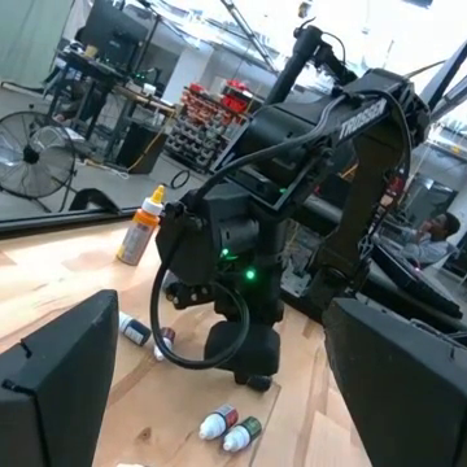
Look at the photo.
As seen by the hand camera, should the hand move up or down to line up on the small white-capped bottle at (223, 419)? Down.
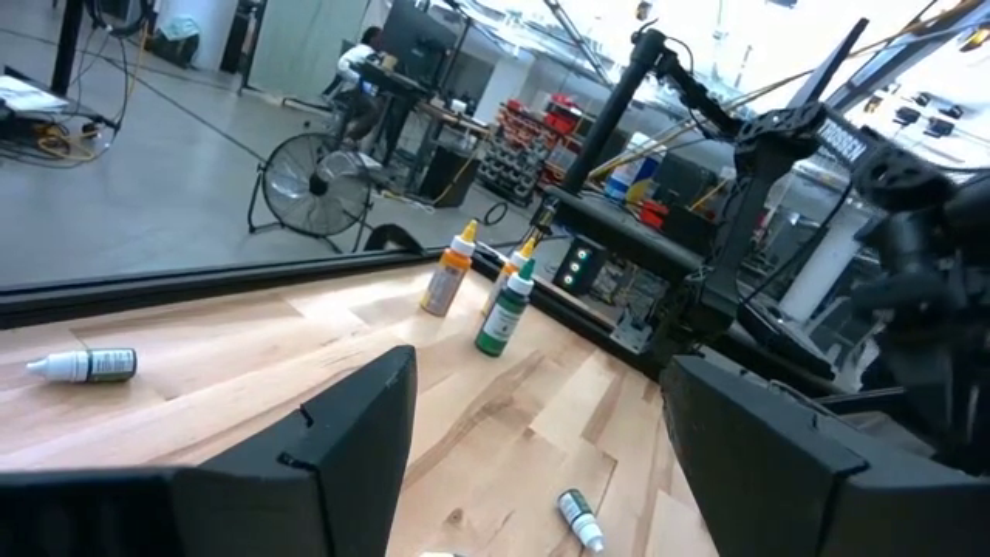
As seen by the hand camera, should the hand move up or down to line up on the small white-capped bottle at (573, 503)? Down.
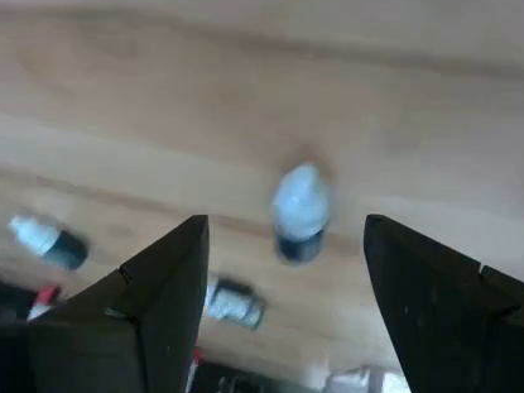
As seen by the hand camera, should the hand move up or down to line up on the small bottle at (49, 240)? Down.
